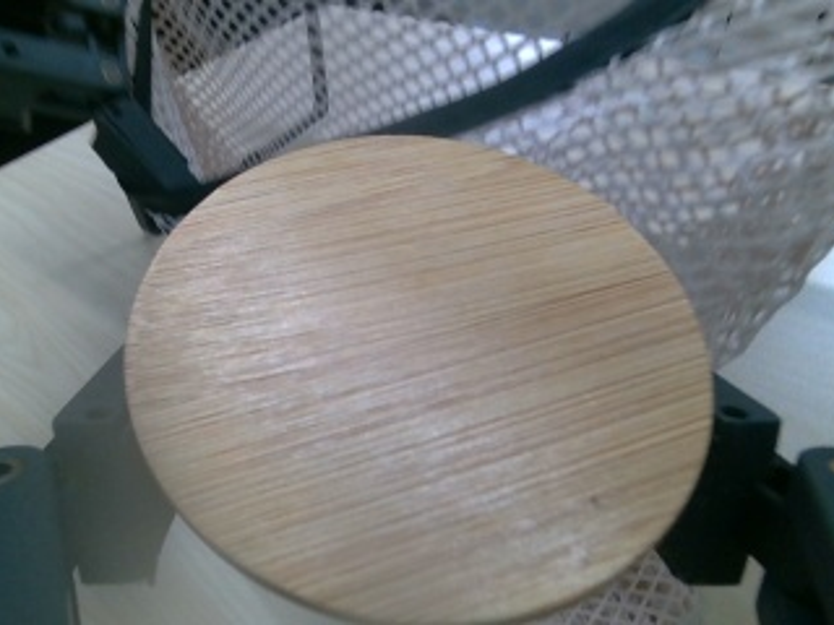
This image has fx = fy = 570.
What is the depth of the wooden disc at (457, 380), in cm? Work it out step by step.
Physical size: about 5.9 cm
Endpoints: (129, 380), (710, 380)
Size in pixels = 710 - 129 = 581 px
Distance from the camera = focal length * physical size / size in pixels = 570 * 5.9 / 581 = 5.8 cm
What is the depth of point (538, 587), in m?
0.045
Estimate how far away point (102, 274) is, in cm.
36.8
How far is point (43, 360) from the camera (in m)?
0.320
